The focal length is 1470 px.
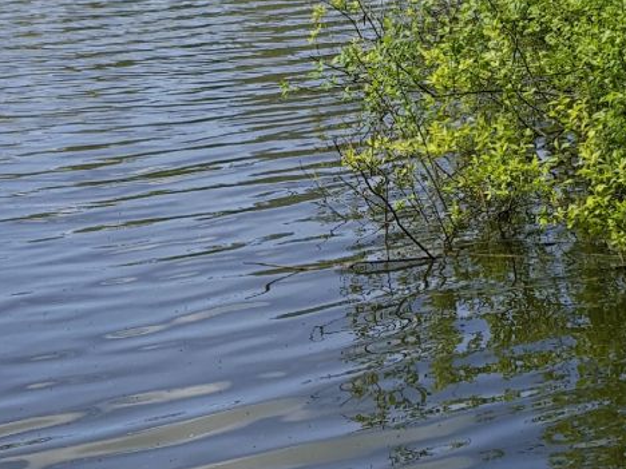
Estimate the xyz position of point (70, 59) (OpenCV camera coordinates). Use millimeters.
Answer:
(-2038, -1480, 12508)

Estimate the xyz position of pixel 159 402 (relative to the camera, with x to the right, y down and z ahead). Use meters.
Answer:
(-0.67, 0.74, 6.61)

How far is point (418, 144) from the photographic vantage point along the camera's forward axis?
818cm

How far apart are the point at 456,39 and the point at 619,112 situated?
1362mm

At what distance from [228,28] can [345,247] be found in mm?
5361

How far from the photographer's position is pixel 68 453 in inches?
246

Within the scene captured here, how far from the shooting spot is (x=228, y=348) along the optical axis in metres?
7.11

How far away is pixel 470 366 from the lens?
6.76m

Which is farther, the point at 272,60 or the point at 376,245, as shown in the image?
the point at 272,60

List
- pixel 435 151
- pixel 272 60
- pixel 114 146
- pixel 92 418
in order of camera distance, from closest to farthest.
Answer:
pixel 92 418, pixel 435 151, pixel 114 146, pixel 272 60

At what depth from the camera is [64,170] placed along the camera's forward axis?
982 cm

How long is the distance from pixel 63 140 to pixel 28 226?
1.73 m

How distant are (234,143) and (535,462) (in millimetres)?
4820

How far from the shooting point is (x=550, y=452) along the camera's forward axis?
5900 mm

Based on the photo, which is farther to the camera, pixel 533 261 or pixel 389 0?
pixel 389 0

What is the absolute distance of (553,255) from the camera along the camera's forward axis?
25.8 ft

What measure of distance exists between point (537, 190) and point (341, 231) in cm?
121

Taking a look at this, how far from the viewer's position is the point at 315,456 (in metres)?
6.06

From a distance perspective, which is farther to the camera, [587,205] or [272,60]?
[272,60]

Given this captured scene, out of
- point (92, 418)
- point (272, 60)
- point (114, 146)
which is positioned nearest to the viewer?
point (92, 418)

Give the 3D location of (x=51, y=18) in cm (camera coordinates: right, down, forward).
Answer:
(-245, -204, 1396)

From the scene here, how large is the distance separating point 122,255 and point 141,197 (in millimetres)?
969

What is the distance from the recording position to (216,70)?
1194cm
